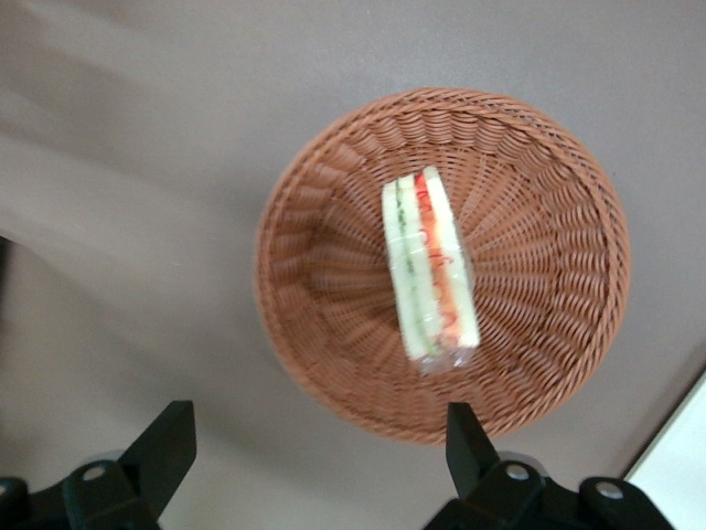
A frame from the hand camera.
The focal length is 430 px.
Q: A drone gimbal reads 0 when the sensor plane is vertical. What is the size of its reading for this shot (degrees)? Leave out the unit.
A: 75
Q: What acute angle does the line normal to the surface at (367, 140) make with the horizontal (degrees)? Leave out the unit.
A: 29
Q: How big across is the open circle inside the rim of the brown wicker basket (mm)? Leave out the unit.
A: 273
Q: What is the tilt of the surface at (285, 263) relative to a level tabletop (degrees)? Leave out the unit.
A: 59
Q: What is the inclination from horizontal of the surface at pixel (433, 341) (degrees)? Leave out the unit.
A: 29
